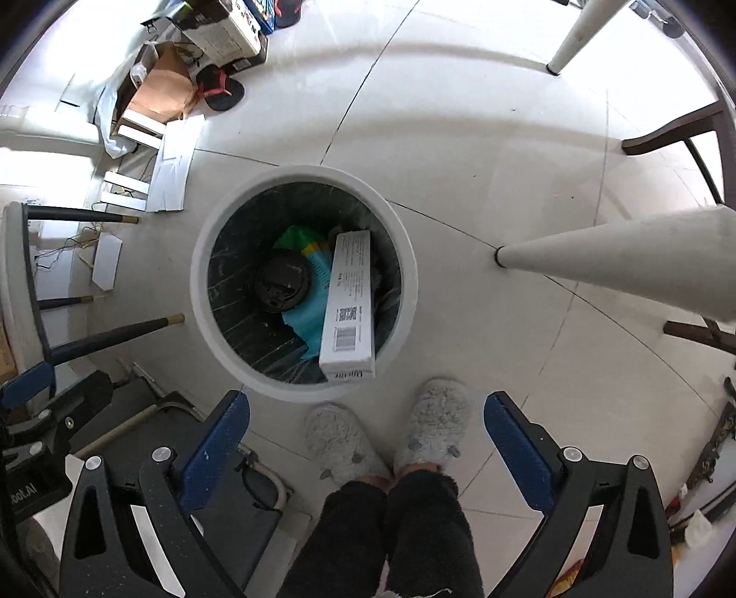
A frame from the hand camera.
Question: How much is the distance from pixel (x=457, y=87) to pixel (x=530, y=191)? Report lengths in centimeters. Tell me briefly.
Answer: Somewhere around 27.5 centimeters.

Question: Looking at this photo, what's the depth of pixel (x=530, y=191)? Report lengths in centimeters. Tell me briefly.
Answer: Maybe 46.0 centimeters.

Question: Where along the depth axis is pixel (x=497, y=225), counting from the camera? Report lengths in centimeters. Tell me briefly.
Answer: About 48.1 centimeters.

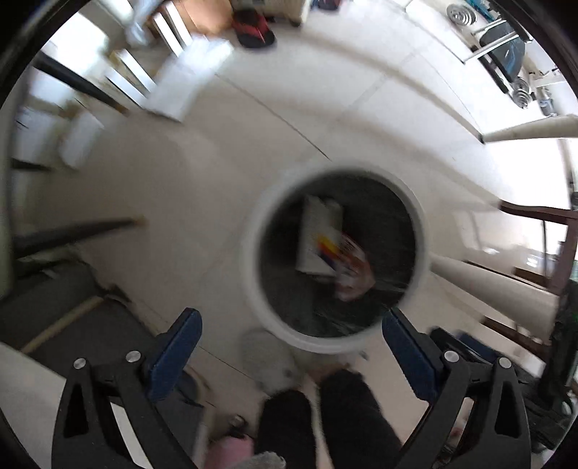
Question: How much is the distance from pixel (x=275, y=58) to pixel (x=385, y=143)? Report lengths in centimeters. Tell me briefly.
Answer: Somewhere around 37.0 centimeters.

Question: Looking at this photo, what's the depth of pixel (x=275, y=58)? Report lengths in centimeters. Tell me briefly.
Answer: Maybe 42.6 centimeters.

Question: Where along the depth axis is pixel (x=413, y=311), counting from the camera? Report lengths in centimeters. Tell me briefly.
Answer: About 58.6 centimeters.

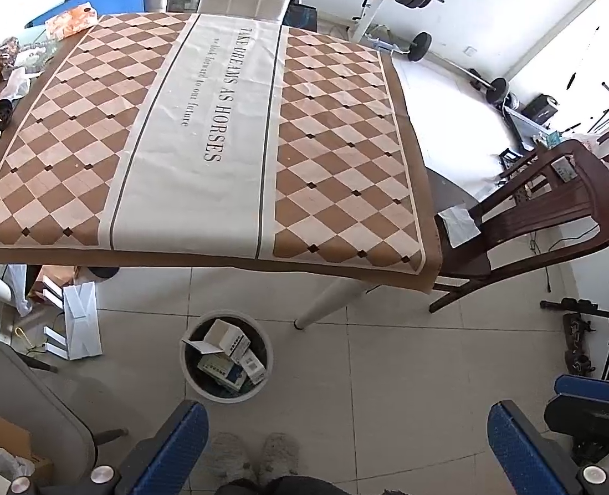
Question: How much is the distance from pixel (x=57, y=341) to pixel (x=378, y=393)? Report lengths in centimeters. Tell me briefly.
Answer: Somewhere around 115.1 centimeters.

Question: Looking at this photo, what's the depth of pixel (x=603, y=275)? Report lengths in centimeters. Tell me briefly.
Answer: Maybe 145.3 centimeters.

Question: Where along the depth axis is pixel (x=57, y=341), counting from the camera? Report lengths in centimeters. Tell me briefly.
Answer: About 84.2 centimeters.

